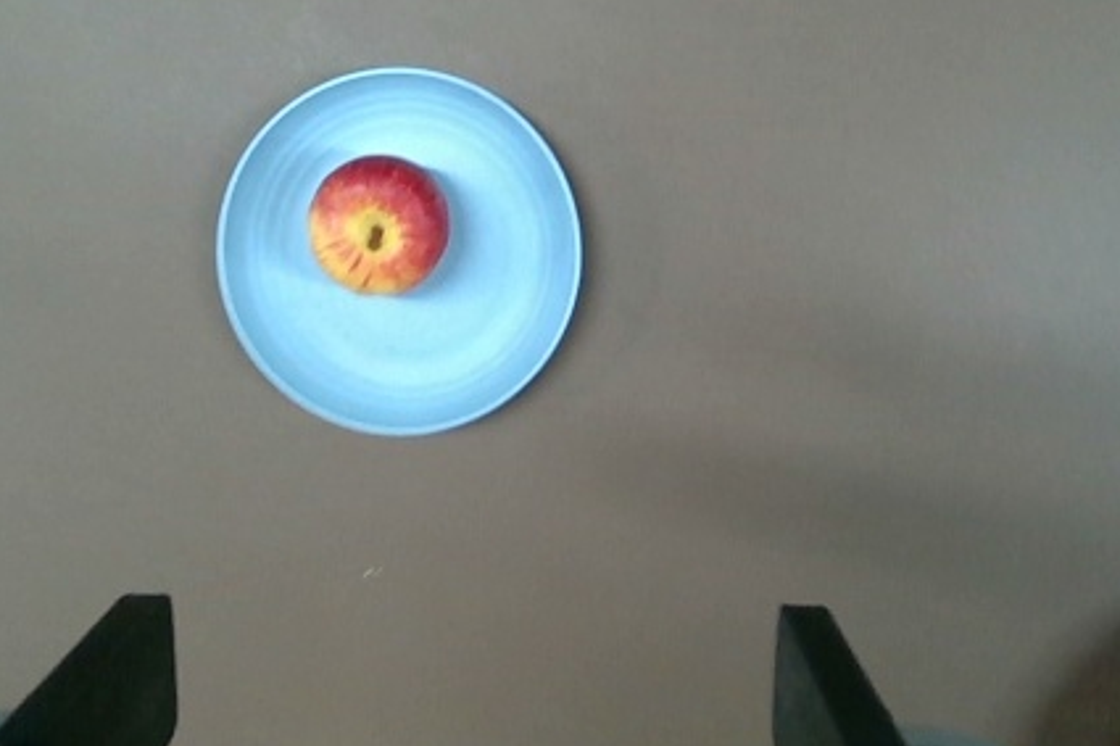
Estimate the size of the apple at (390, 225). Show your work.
Real size ~ 7.0 cm
Edge pixels: (309, 225), (449, 225)
Size in pixels = 449 - 309 = 140 px
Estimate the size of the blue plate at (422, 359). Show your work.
Real size ~ 20.0 cm
Edge pixels: (399, 69), (399, 433)
Size in pixels = 433 - 69 = 364 px
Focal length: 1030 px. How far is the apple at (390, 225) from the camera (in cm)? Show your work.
Distance = focal length * real size / size in pixels = 1030 * 7.0 / 140 = 51.5 cm
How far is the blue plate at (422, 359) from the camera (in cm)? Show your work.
Distance = focal length * real size / size in pixels = 1030 * 20.0 / 364 = 56.6 cm
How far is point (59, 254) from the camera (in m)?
0.588
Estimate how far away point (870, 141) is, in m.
0.563
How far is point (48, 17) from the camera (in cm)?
57.7
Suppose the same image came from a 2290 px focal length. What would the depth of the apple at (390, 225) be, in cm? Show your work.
Distance = focal length * real size / size in pixels = 2290 * 7.0 / 140 = 114.5 cm
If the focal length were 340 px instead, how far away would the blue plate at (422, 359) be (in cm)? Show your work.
Distance = focal length * real size / size in pixels = 340 * 20.0 / 364 = 18.7 cm
